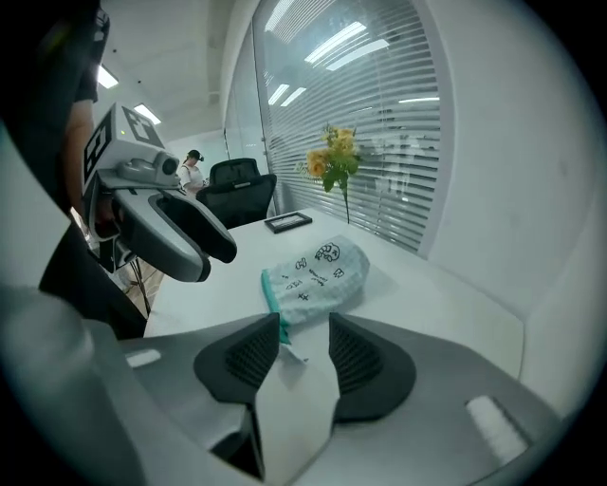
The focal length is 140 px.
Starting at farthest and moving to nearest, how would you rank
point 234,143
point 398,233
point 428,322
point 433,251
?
point 234,143, point 398,233, point 433,251, point 428,322

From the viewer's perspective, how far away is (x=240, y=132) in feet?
5.184

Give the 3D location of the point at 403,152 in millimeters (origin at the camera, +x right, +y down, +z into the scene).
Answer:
(250, -224, 284)

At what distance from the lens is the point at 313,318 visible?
0.204m

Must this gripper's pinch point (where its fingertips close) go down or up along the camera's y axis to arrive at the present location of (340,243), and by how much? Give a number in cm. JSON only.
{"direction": "up", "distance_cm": 5.0}

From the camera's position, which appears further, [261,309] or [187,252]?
[261,309]

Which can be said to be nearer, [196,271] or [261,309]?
[196,271]

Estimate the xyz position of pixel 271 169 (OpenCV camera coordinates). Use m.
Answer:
(-0.260, -0.586, 1.081)

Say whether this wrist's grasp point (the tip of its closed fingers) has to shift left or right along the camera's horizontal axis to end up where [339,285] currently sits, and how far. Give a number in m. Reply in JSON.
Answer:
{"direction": "right", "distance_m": 0.062}

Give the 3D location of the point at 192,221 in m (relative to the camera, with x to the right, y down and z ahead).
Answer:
(-0.118, -0.021, 0.129)

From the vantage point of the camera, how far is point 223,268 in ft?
1.113

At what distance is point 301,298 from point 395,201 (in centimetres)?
35.9

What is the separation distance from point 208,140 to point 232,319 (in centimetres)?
573.2

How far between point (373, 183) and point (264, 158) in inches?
40.85

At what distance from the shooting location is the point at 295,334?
0.186 metres

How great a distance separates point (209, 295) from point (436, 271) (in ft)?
1.636

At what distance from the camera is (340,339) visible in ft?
0.296

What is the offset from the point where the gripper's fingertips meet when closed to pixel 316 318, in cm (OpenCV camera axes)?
(2.6, 6.5, 10.0)

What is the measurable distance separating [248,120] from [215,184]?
947mm

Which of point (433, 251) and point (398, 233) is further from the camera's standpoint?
point (398, 233)

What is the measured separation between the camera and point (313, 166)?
0.327 m

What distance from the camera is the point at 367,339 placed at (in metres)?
0.065

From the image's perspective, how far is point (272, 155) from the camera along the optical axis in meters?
0.978

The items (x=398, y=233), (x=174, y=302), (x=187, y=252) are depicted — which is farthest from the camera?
(x=398, y=233)

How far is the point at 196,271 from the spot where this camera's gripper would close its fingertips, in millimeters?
77

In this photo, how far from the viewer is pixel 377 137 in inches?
12.67

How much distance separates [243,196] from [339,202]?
651 mm
